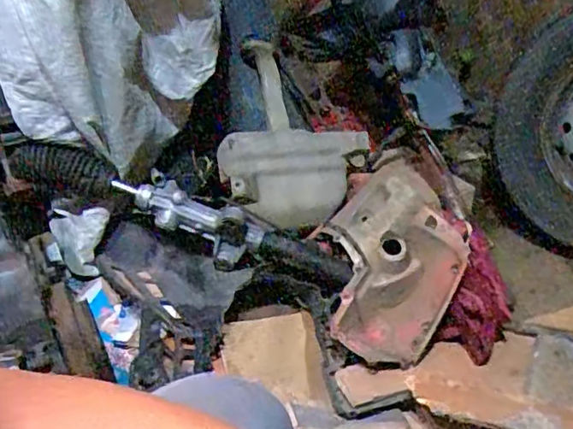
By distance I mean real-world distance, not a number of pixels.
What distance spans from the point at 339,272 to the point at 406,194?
18.1 cm

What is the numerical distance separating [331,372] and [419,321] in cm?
17.3

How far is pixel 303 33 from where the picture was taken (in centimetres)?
107.8

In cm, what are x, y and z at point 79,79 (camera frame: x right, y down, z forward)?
(-31.2, -20.3, 87.2)

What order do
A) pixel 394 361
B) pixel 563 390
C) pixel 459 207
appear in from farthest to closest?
pixel 459 207 → pixel 394 361 → pixel 563 390

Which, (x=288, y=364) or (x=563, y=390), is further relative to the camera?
(x=288, y=364)

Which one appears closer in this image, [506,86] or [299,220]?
[299,220]

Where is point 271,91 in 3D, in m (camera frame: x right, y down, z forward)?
(-0.031, -0.252, 1.190)

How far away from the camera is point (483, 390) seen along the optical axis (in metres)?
0.86

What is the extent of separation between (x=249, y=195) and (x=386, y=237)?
25.6cm

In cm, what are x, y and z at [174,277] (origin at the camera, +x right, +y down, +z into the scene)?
(-20.6, 11.5, 106.3)

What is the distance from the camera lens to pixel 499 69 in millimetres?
1256

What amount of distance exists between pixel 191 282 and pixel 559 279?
0.76 metres

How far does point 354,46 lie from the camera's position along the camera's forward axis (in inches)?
45.06

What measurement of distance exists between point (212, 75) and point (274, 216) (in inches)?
11.18

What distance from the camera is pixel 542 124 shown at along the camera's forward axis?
1277 mm

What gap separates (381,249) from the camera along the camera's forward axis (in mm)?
1003

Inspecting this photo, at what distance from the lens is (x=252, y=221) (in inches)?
40.25

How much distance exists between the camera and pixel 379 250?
100.5 cm

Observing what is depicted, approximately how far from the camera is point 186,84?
1.00 metres

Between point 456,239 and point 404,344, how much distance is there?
202mm

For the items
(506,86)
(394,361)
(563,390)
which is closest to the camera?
(563,390)
